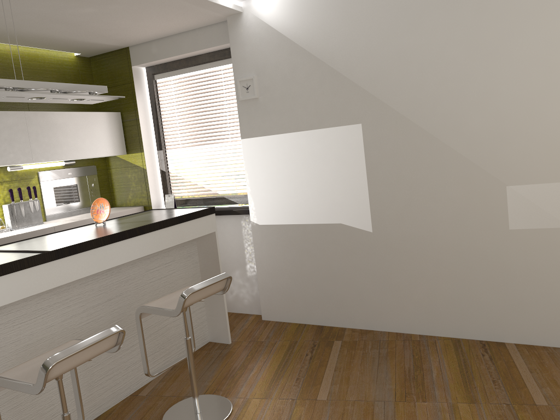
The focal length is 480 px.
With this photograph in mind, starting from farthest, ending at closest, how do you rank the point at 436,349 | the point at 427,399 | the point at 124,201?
the point at 124,201 → the point at 436,349 → the point at 427,399

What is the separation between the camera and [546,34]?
302 centimetres

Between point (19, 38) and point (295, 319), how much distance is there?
3.32 meters

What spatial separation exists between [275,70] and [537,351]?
9.26ft

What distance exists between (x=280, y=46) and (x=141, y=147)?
73.6 inches

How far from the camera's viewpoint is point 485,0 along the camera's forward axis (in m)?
3.15

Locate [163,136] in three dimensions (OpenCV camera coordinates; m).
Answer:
(-1.21, -0.75, 5.01)

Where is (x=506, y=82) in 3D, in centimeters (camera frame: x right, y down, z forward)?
(148, -84, 317)

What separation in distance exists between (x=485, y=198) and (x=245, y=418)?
214cm

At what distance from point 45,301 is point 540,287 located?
3.14m

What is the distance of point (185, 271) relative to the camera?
3816mm

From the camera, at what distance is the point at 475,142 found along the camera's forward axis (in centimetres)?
332

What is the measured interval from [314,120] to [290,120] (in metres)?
0.22

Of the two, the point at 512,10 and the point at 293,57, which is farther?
the point at 293,57

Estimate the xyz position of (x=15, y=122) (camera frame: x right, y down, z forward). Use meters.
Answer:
(-2.16, -0.71, 3.96)

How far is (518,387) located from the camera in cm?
285

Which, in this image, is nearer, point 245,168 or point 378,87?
point 378,87

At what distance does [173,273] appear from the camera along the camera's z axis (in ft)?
12.1

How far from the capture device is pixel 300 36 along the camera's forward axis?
3793 millimetres

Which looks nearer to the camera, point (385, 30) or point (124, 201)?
point (385, 30)

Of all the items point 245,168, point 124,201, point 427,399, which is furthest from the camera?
point 124,201

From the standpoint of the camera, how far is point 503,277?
3.38 metres

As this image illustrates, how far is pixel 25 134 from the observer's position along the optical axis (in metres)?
4.04
